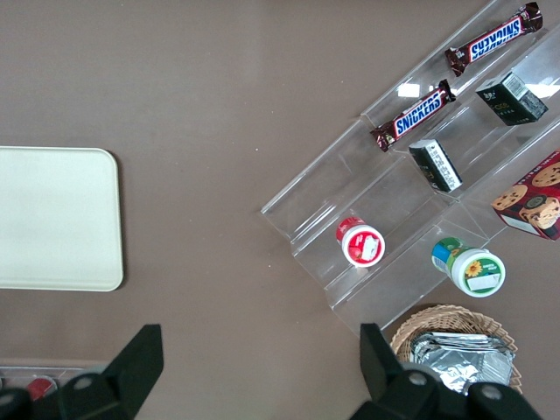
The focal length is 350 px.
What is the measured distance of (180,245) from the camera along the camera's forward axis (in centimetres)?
62.5

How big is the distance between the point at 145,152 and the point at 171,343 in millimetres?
358

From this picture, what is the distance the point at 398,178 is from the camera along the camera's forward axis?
594 millimetres

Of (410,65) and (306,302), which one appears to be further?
(306,302)

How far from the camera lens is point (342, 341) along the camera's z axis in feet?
2.13

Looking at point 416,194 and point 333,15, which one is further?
point 416,194

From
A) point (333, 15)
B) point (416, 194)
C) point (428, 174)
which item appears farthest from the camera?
point (416, 194)

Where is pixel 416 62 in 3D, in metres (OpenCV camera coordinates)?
(0.212, -0.235, 0.566)

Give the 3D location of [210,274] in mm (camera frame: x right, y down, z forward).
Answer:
(-137, 122, 633)

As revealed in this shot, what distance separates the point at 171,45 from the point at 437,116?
449mm

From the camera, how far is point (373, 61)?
0.57 meters

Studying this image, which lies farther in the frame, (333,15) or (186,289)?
(186,289)

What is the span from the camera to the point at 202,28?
0.56 m

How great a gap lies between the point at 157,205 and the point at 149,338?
20.48 inches

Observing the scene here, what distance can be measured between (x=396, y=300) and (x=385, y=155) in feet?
0.78

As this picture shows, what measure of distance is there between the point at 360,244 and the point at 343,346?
1.067 feet

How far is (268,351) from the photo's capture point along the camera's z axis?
65.7 centimetres

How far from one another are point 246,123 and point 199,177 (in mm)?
124

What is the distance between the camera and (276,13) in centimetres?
55.7

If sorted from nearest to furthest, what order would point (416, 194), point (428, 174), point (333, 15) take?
point (428, 174) < point (333, 15) < point (416, 194)

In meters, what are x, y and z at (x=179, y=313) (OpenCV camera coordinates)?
(-0.196, 0.198, 0.647)

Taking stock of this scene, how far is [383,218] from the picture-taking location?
60.4 cm

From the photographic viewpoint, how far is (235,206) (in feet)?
2.00
